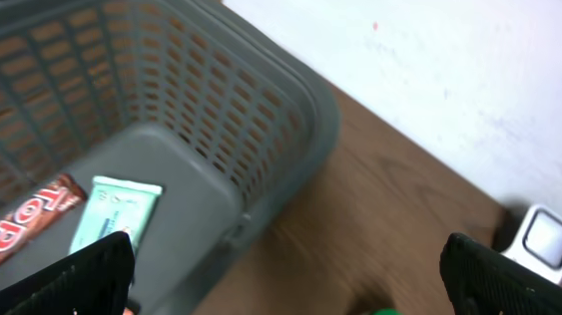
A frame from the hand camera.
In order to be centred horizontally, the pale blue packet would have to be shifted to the right.
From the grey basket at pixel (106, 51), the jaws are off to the right as seen in the photo.
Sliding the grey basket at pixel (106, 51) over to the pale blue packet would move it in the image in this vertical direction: down.
